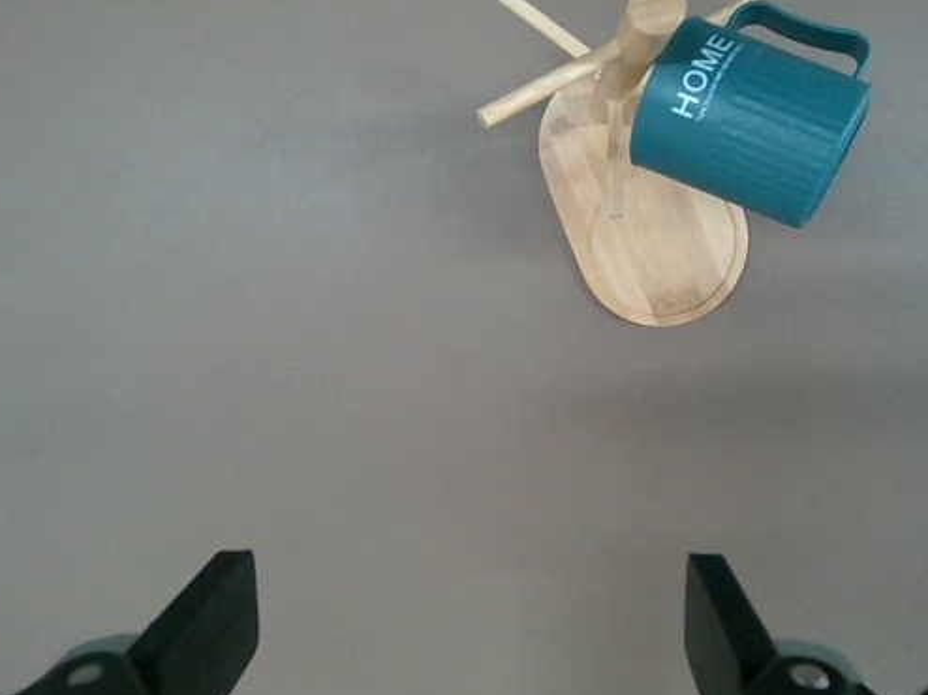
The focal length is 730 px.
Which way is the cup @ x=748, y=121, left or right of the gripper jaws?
right
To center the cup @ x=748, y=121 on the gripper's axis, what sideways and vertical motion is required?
right 4.7 inches and up 5.5 inches
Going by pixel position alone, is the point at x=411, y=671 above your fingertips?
no
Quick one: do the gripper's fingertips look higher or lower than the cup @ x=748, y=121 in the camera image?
lower
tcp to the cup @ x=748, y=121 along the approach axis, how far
approximately 7.6 inches
